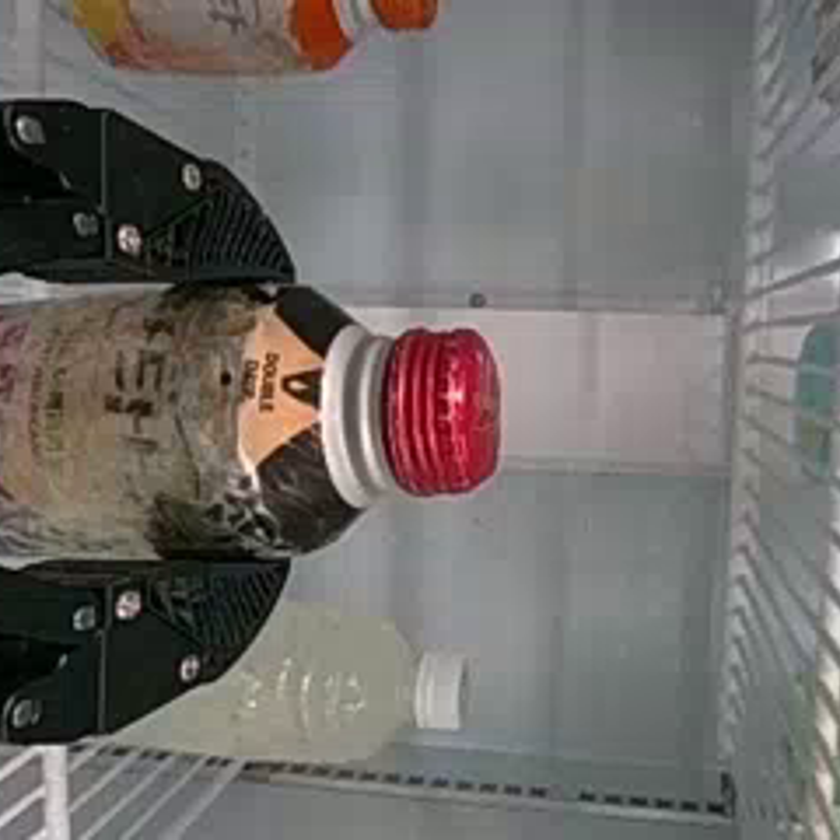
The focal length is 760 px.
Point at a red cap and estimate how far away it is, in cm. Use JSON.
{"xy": [442, 421], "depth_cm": 13.2}
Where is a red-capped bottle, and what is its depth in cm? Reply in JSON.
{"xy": [190, 421], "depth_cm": 13.2}
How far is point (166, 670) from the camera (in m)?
0.13
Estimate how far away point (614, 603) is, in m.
0.45
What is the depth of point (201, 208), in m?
0.14
